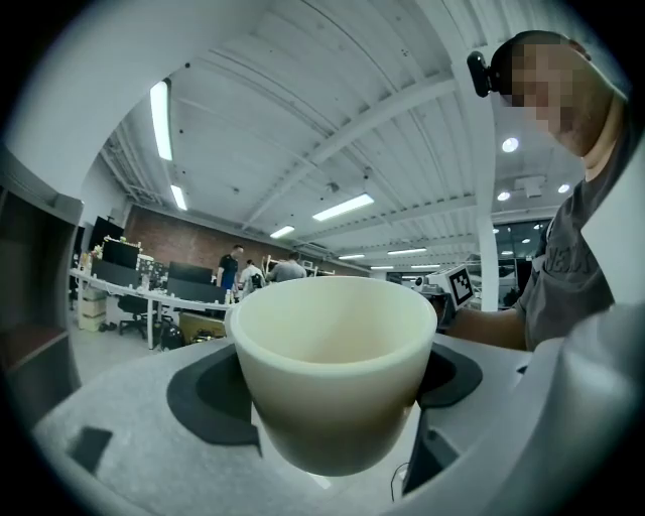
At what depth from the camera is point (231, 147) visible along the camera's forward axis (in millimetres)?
1639

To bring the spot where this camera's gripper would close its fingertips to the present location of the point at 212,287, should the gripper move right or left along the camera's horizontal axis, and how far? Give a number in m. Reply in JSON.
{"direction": "left", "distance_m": 1.573}

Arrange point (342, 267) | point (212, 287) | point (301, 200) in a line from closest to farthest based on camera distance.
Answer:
point (212, 287) < point (301, 200) < point (342, 267)

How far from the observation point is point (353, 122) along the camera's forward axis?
121.8 centimetres

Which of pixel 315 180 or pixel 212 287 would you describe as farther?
pixel 315 180

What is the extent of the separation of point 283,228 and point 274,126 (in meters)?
2.43

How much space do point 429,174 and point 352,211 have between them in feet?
5.53

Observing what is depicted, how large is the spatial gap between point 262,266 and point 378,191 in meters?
3.99

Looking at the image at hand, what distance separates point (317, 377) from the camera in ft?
0.17

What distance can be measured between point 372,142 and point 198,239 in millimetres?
4998

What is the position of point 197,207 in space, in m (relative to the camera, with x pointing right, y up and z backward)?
(-3.718, 1.453, -3.487)

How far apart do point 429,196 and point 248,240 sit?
511.7 cm

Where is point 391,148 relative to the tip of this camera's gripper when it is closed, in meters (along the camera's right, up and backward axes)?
(0.767, 1.361, -1.409)

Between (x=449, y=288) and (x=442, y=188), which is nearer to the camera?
(x=449, y=288)

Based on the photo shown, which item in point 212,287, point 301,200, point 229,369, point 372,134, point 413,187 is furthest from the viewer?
point 301,200

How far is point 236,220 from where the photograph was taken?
4.14 m

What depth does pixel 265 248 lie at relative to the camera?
516.4 centimetres

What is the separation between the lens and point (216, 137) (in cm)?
142.9

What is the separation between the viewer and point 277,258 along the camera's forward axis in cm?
546.8

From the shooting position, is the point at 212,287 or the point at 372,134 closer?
the point at 372,134

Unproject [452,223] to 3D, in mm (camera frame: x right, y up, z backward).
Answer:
(2860, 788, -2872)

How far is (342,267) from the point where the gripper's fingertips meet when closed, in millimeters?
5607

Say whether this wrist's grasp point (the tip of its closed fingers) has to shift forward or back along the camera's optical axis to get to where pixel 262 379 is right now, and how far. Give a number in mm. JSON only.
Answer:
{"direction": "back", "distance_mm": 50}

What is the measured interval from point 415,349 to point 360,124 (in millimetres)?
1711

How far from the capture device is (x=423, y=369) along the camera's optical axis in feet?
0.22

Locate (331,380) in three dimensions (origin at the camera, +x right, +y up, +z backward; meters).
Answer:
(0.002, -0.050, -0.052)

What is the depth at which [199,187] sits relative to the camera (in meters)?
2.58
